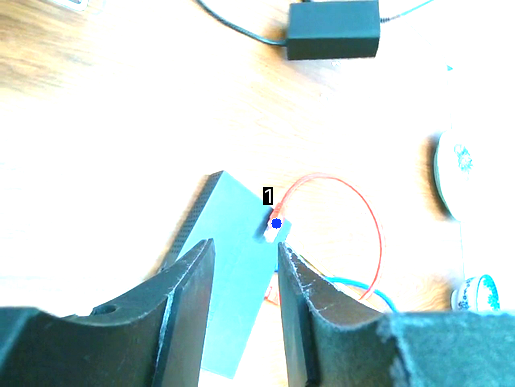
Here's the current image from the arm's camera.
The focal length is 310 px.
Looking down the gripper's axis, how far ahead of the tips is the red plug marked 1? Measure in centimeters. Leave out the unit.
10.4
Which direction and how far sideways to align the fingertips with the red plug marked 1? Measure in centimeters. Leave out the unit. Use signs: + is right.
2.2
